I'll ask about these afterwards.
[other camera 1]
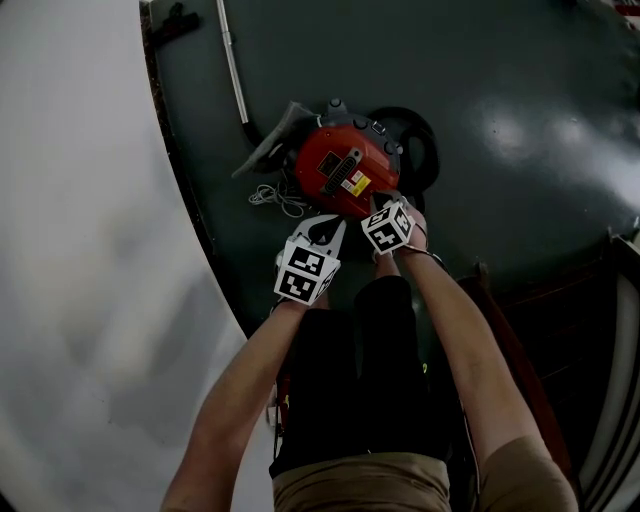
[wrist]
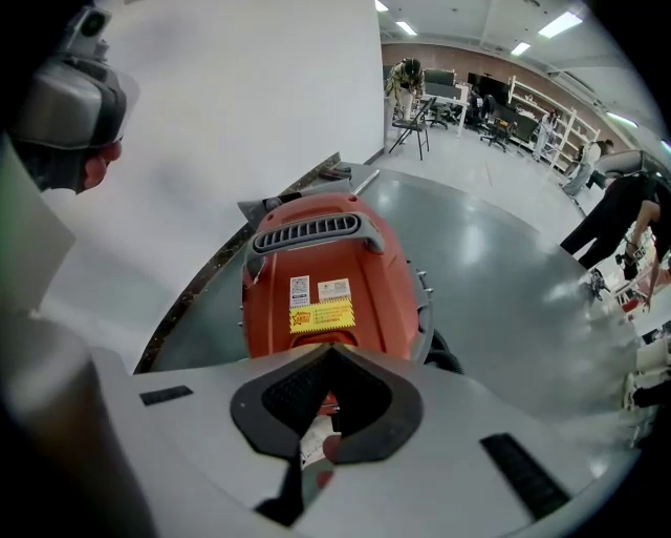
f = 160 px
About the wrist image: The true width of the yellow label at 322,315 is 1 in.
